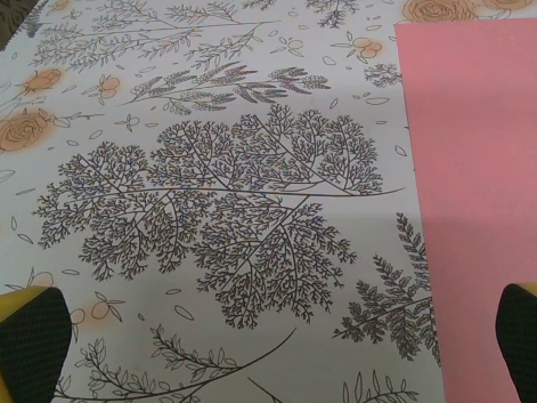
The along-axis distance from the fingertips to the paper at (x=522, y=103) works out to thirteen centimetres.
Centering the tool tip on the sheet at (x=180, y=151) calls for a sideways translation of five centimetres to the left.
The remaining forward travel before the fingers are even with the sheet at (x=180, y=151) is twelve centimetres.
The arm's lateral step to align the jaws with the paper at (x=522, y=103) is eleven centimetres to the right.
